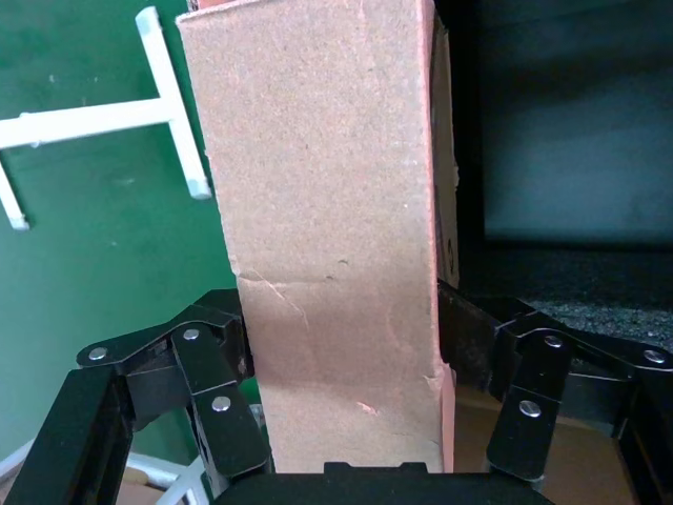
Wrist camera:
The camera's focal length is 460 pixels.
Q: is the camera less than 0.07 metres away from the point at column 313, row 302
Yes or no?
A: no
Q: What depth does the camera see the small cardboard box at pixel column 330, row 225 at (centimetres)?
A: about 12.0 centimetres
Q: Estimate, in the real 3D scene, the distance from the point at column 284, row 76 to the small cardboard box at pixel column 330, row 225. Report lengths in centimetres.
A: about 3.8 centimetres
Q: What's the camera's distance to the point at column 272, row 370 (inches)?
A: about 5.5 inches
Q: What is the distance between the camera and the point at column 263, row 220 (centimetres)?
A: about 12.3 centimetres
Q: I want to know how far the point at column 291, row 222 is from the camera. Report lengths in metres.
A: about 0.122 metres
